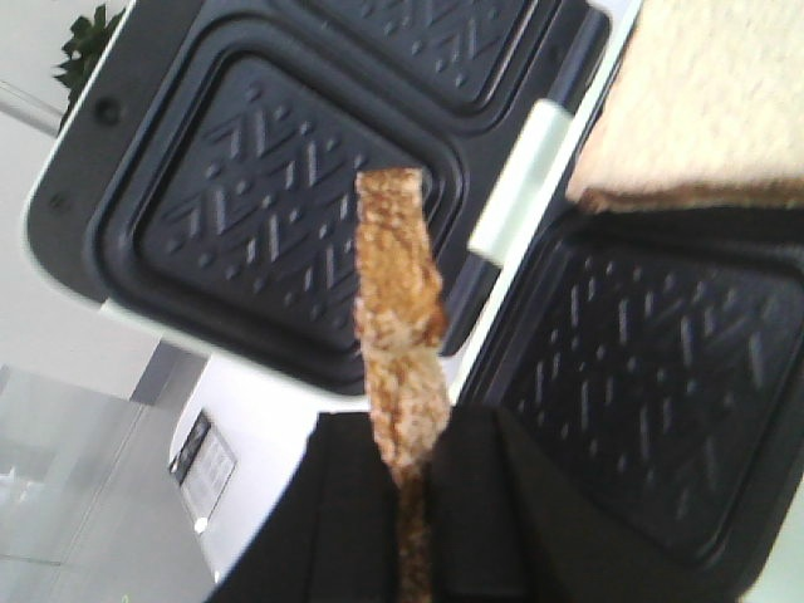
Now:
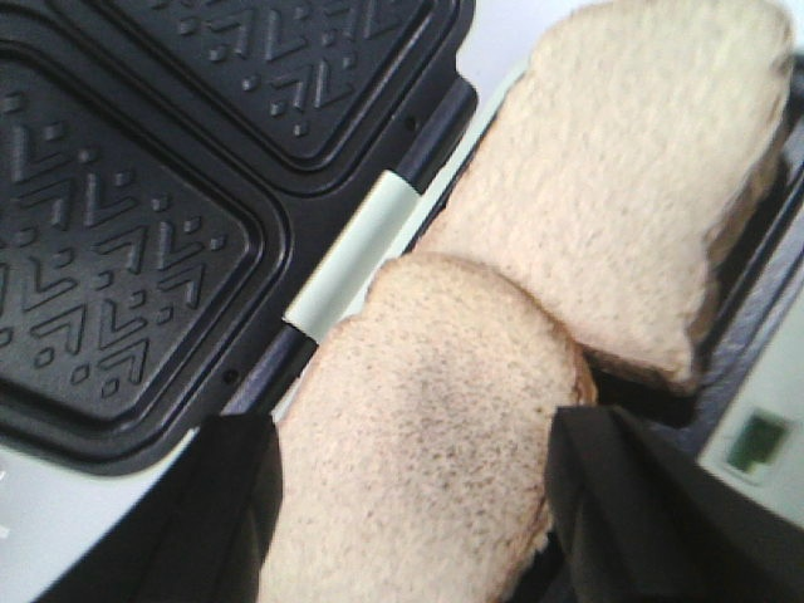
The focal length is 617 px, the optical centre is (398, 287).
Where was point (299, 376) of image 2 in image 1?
[488, 300]
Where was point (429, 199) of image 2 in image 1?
[582, 114]
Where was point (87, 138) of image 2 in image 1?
[305, 113]
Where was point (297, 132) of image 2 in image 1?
[458, 82]
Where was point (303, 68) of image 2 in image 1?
[457, 25]
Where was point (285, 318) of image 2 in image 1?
[469, 247]
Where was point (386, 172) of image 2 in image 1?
[539, 100]
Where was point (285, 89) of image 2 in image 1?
[445, 46]
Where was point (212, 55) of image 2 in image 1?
[386, 29]
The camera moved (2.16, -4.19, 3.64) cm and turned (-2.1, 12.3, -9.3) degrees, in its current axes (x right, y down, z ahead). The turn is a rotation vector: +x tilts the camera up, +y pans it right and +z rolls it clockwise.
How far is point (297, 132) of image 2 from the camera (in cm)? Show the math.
In image 1: (458, 82)
Lens distortion: small
Without the rotation = (458, 82) rotated by (2.1, -12.3, 9.3) degrees = (360, 59)
Disparity in y = 59 - 132 = -73 px
Pixels from centre = 59 - 287 = -228 px
Depth = (focal length * move down - pixels from centre * move ahead) / disparity = (617 * (-4.19) - (-228) * 3.64) / (-73) = (-2585.23 - (-829.92)) / (-73) = -1755.31 / (-73) = 24.0 cm
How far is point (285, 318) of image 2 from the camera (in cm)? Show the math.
In image 1: (469, 247)
Lens distortion: small
Without the rotation = (469, 247) rotated by (2.1, -12.3, 9.3) degrees = (344, 226)
Disparity in y = 226 - 318 = -92 px
Pixels from centre = 226 - 287 = -61 px
Depth = (focal length * move down - pixels from centre * move ahead) / disparity = (617 * (-4.19) - (-61) * 3.64) / (-92) = (-2585.23 - (-222.04)) / (-92) = -2363.19 / (-92) = 25.7 cm
